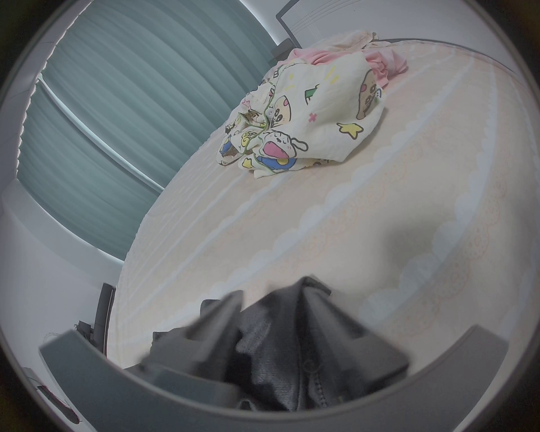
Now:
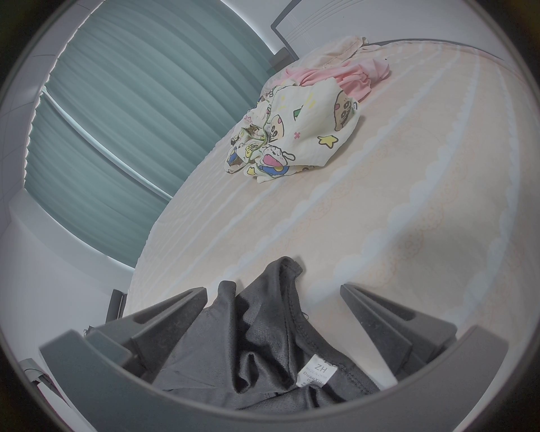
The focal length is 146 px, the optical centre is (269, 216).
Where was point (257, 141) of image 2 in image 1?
[256, 129]
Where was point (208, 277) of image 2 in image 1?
[193, 291]
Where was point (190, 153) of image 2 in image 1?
[185, 144]
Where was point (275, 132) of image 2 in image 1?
[279, 117]
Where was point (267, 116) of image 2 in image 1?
[270, 99]
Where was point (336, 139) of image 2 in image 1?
[360, 128]
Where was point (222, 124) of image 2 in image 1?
[219, 115]
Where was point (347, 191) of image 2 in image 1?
[378, 197]
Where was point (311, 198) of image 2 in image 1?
[327, 203]
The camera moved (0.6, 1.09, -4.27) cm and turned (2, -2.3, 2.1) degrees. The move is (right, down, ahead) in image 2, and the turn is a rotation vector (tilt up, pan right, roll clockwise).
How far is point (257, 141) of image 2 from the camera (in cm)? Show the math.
Same point in image 1: (256, 129)
Lens distortion: too large to triangulate
Depth ~ 27.5 cm
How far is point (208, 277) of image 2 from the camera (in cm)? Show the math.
Same point in image 1: (193, 291)
Lens distortion: too large to triangulate
Depth ~ 20.0 cm
